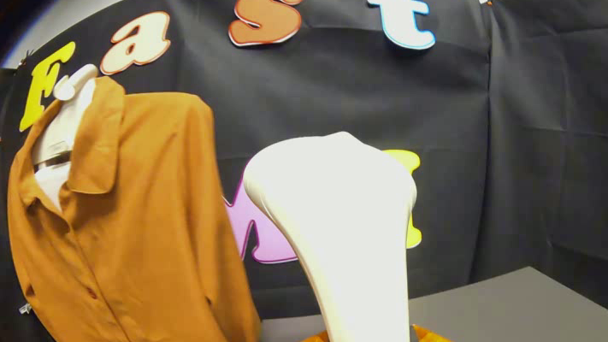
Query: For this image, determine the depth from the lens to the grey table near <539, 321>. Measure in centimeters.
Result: 23.1 centimeters
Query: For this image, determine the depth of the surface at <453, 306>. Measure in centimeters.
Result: 32.4 centimeters
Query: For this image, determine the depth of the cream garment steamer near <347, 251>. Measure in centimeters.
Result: 11.1 centimeters
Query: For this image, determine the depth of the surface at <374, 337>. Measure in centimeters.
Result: 9.1 centimeters
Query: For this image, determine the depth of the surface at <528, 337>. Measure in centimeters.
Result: 21.3 centimeters
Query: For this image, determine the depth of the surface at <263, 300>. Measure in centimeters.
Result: 71.8 centimeters
